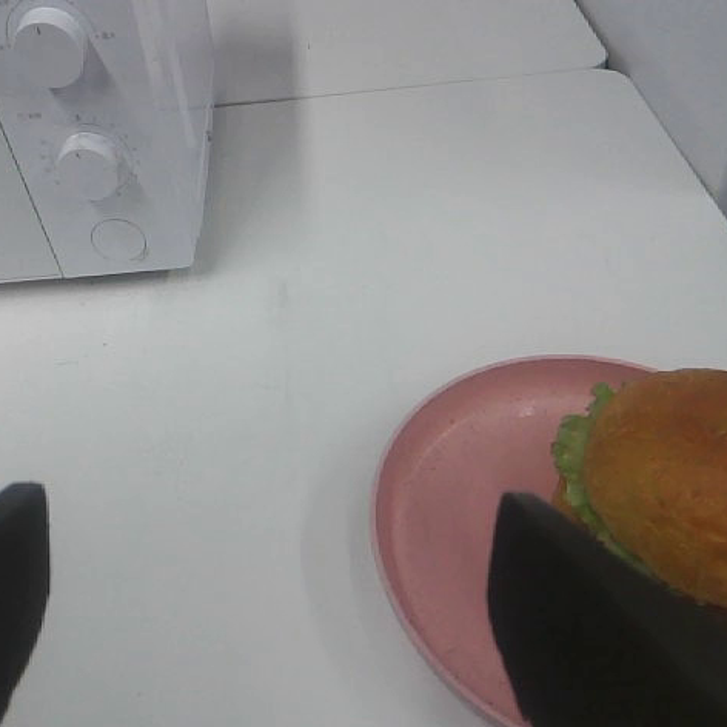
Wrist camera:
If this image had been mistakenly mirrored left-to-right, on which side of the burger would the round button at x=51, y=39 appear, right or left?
right

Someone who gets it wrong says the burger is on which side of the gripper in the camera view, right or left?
left

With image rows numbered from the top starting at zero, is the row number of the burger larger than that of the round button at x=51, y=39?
yes

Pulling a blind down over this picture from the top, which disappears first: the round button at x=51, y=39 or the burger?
the round button

